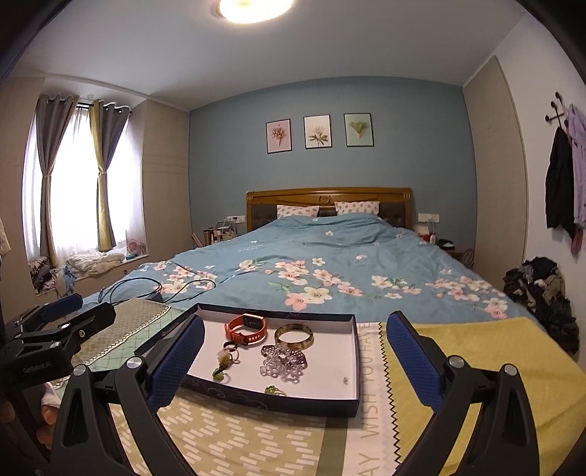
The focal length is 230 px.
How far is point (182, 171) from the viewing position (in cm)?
262.4

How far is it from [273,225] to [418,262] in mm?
1408

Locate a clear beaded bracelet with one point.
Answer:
[282,361]

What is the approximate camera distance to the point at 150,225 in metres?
2.19

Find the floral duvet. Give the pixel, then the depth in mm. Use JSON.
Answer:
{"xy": [348, 264], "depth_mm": 1036}

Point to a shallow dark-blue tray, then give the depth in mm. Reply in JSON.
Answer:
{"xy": [278, 403], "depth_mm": 195}

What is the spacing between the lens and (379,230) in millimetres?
1752

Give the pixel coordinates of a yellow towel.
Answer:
[487,366]

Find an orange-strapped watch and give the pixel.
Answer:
[246, 328]

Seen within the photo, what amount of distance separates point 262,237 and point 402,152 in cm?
170.4

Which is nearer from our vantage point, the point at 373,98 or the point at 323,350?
the point at 323,350

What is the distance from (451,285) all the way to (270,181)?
220.0cm

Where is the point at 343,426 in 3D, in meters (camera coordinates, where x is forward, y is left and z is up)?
(0.175, -0.050, -0.175)

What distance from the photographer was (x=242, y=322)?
380mm

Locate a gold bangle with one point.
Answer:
(294, 337)

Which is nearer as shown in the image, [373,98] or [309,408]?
[309,408]

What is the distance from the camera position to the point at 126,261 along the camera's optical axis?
1896 millimetres

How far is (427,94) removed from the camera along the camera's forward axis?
5.705 ft

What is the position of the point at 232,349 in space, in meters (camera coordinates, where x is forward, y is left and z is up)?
(0.311, 0.093, -0.145)

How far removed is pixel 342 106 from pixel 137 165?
241.4 centimetres

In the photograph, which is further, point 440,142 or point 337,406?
point 440,142

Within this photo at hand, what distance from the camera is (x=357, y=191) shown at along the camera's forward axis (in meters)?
2.17

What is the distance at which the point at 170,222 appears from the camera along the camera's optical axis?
249.7 centimetres
